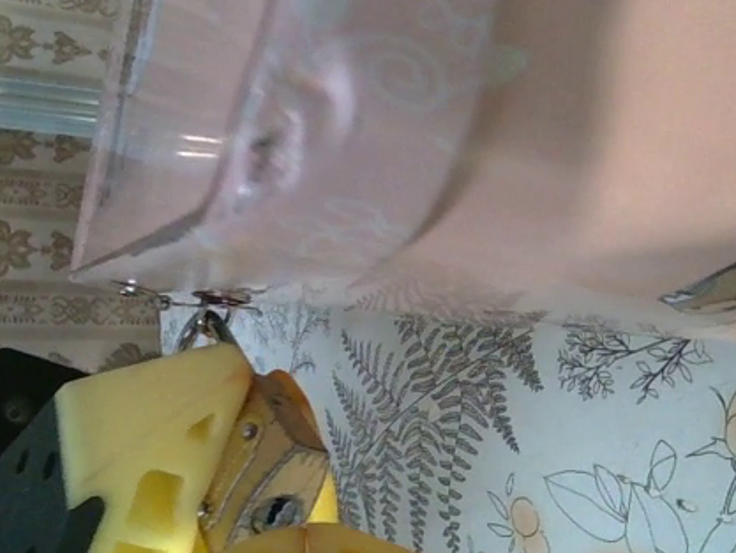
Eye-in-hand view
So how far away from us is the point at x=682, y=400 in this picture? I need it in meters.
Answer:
0.143 m
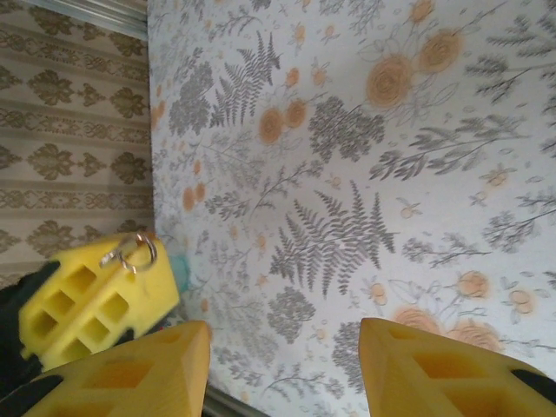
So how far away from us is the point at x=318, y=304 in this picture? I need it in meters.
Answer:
0.321 m
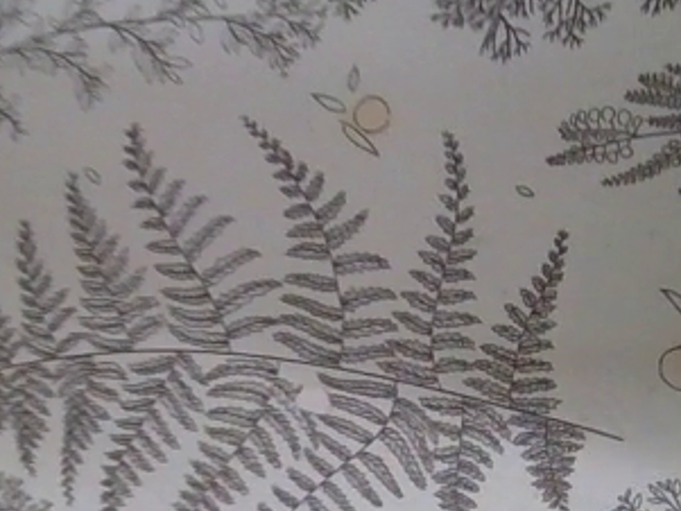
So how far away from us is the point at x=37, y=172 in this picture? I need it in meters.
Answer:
0.208 m
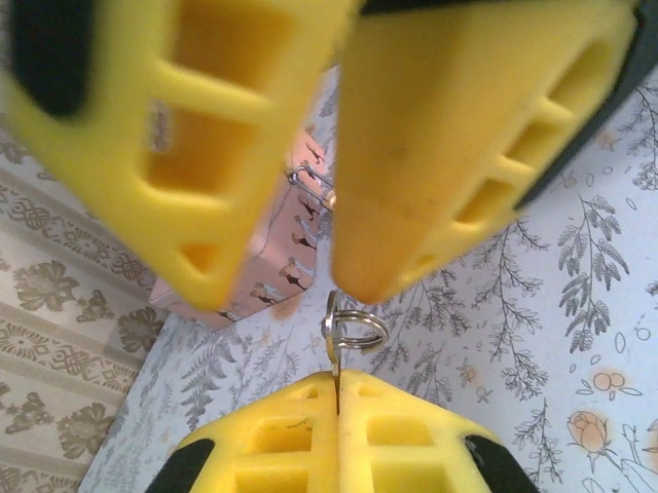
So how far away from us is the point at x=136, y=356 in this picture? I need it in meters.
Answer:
0.574 m
